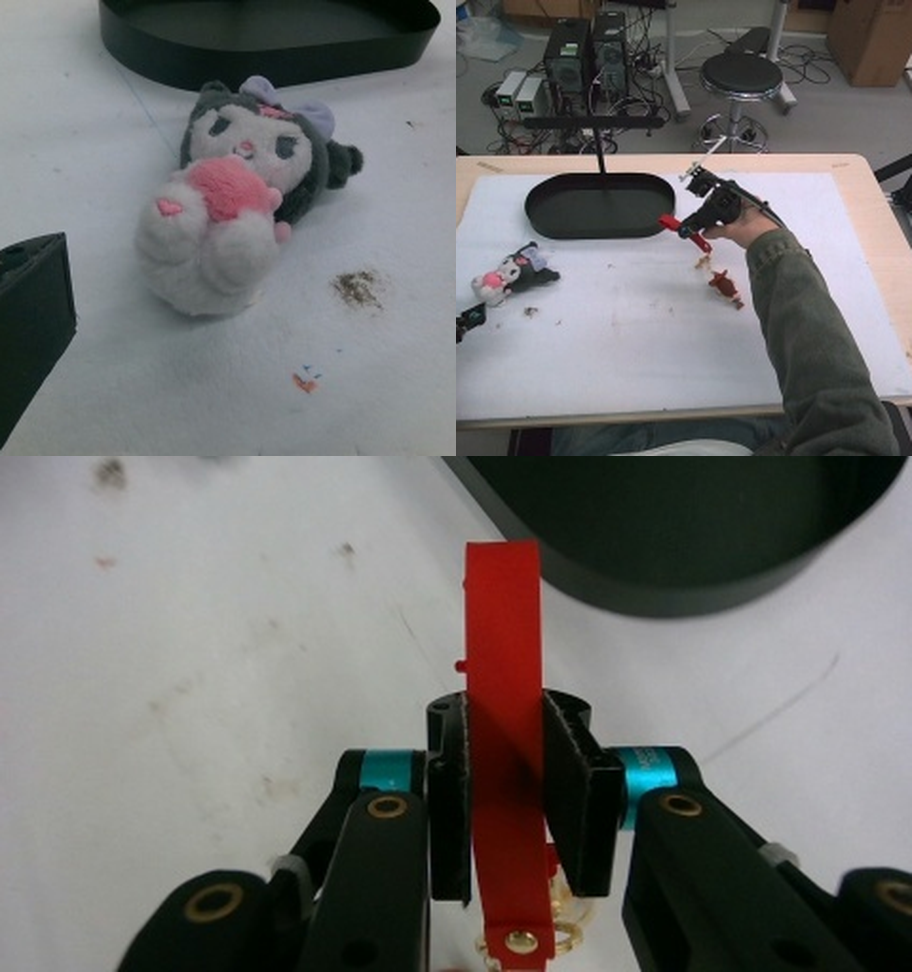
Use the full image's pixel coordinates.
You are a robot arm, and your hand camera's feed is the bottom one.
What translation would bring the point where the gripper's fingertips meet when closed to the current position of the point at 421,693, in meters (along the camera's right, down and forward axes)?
(-0.024, -0.015, 0.087)

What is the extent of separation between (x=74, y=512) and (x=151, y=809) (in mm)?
178

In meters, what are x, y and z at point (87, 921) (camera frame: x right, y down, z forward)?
(-0.162, 0.092, 0.204)

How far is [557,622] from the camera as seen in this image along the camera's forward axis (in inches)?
7.71

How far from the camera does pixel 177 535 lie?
0.241 metres

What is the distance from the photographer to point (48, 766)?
0.739 ft

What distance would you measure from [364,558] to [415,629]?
0.149 feet

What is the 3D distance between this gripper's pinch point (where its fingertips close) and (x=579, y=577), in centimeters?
9.8

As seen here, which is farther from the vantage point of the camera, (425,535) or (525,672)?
(425,535)

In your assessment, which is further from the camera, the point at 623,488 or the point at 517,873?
the point at 623,488

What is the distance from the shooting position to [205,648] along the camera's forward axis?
224 mm

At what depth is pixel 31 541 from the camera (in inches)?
10.19

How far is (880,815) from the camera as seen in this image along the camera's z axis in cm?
16.1

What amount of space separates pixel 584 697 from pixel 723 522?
0.307 ft

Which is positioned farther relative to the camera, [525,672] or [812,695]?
[812,695]

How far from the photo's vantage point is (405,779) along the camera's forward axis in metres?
0.083

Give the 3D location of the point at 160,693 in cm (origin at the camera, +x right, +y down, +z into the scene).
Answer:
(-14.2, -0.9, 22.3)

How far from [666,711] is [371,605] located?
13.3 centimetres

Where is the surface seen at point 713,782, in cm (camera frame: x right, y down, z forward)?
(9.6, 2.5, 17.3)

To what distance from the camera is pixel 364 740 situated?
200 millimetres

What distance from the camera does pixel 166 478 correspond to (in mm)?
251

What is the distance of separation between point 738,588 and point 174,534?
263 millimetres

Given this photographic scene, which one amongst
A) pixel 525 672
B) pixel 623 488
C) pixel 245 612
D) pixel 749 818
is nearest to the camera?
pixel 525 672

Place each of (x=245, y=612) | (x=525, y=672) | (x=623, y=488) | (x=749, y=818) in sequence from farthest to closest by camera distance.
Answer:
(x=245, y=612) > (x=623, y=488) > (x=749, y=818) > (x=525, y=672)

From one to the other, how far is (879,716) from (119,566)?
34.7cm

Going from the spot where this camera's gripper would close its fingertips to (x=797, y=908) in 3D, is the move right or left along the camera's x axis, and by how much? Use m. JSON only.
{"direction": "right", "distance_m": 0.028}

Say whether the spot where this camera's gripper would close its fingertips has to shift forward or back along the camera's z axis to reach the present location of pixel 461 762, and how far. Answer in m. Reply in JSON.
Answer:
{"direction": "back", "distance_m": 0.035}
